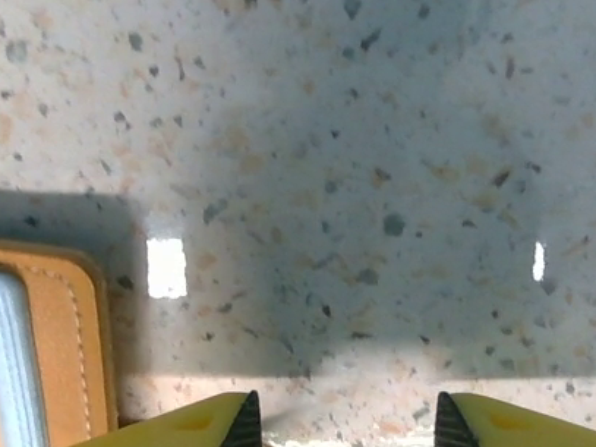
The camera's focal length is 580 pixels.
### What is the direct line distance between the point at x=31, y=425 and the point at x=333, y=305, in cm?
Approx. 5.8 cm.

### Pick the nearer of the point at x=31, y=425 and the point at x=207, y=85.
The point at x=207, y=85.

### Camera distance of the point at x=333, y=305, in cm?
Approx. 9.8 cm.

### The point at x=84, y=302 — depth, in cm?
Approx. 9.5 cm.

